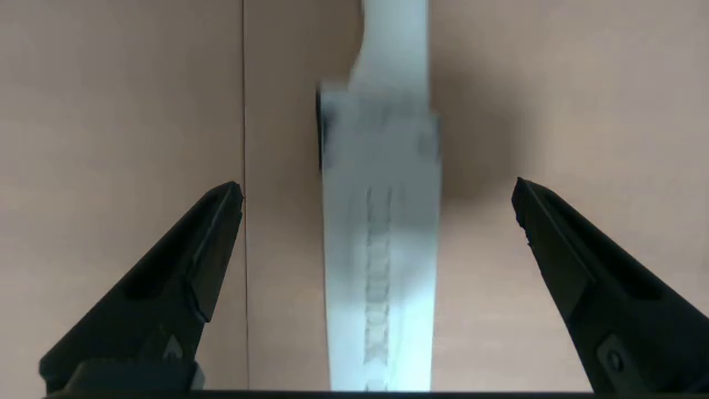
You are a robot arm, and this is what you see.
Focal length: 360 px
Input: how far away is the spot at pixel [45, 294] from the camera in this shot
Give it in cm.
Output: 16.5 cm.
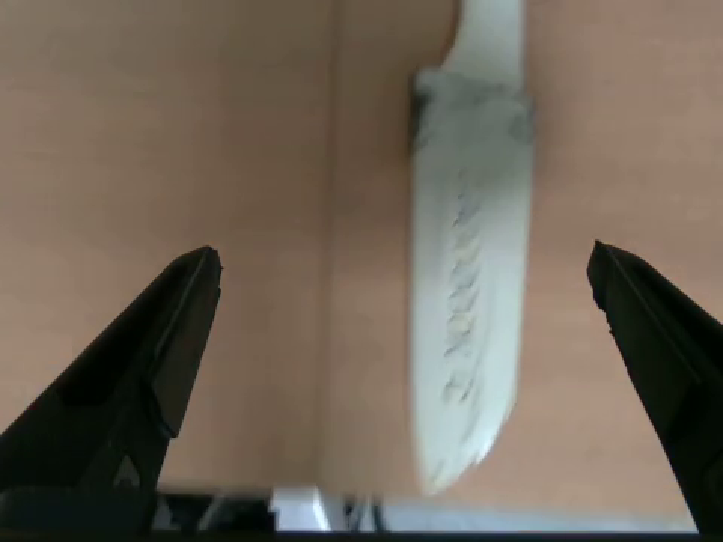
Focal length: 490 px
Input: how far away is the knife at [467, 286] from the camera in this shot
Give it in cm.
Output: 20.0 cm.
